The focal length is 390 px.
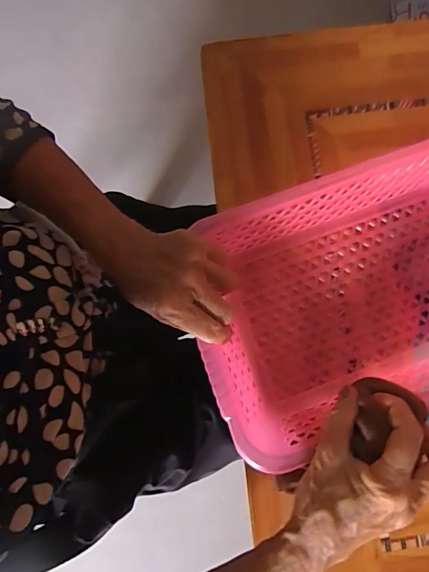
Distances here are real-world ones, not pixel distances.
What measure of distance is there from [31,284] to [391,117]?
40.8cm

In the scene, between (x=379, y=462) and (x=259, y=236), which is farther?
(x=259, y=236)

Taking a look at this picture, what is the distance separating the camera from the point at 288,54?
443 millimetres

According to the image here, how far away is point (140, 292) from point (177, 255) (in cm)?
4.0

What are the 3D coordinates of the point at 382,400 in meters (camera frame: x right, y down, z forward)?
(0.128, 0.084, 0.289)

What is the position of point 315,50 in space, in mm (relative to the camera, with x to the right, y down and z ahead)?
(125, -292, 440)

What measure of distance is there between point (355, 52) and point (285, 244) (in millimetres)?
260

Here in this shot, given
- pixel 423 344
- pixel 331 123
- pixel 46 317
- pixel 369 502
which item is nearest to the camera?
pixel 369 502

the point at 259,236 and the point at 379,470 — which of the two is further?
the point at 259,236

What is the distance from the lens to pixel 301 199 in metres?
0.349

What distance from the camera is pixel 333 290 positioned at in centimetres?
39.7

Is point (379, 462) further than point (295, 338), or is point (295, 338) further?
point (295, 338)

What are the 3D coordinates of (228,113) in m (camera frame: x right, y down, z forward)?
(0.018, -0.207, 0.446)

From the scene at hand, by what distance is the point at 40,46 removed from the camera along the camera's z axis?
1.663 meters

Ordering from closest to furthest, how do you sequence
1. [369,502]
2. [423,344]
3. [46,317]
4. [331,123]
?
[369,502] < [46,317] < [423,344] < [331,123]

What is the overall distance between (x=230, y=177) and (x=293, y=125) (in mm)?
97

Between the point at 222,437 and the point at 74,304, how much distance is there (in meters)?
0.226

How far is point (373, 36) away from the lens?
1.411 ft

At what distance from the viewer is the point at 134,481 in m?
0.436

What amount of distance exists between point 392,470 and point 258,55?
0.448m

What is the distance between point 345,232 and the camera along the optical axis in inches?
15.92

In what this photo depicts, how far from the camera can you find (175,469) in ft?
1.498

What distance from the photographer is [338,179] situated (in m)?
0.337
